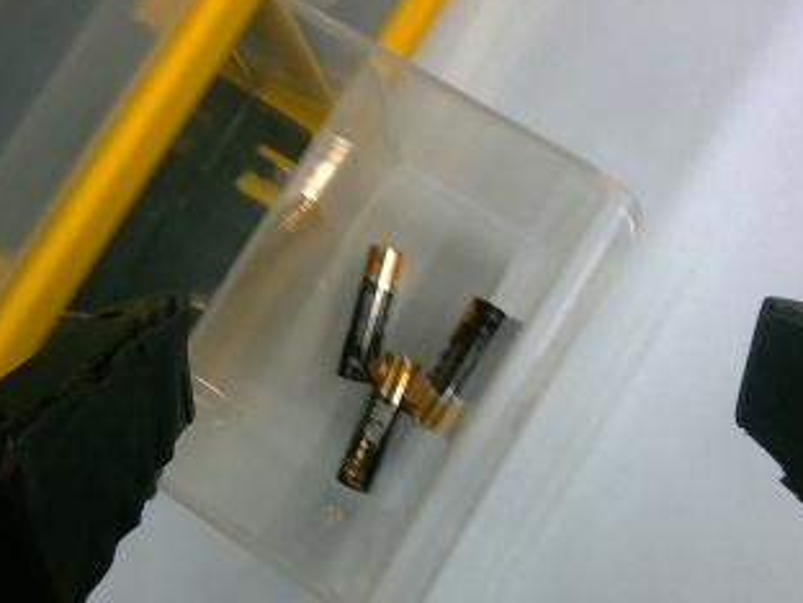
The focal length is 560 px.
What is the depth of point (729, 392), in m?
0.216
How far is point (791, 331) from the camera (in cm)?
7.9
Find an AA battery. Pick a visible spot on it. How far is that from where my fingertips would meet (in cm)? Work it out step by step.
Where the fingertips would meet: at (459, 331), depth ≈ 11.4 cm
AA battery: at (382, 271), depth ≈ 20.0 cm
Forward = object depth - fingertip depth = 20.0 - 11.4 = 8.6 cm
Right of the fingertips ≈ -2.0 cm
Down from the fingertips ≈ -1.6 cm
Total distance = √(forward² + right² + down²) = √(8.6² + (-2.0)² + (-1.6)²) = 9.0 cm
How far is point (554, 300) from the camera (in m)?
0.127
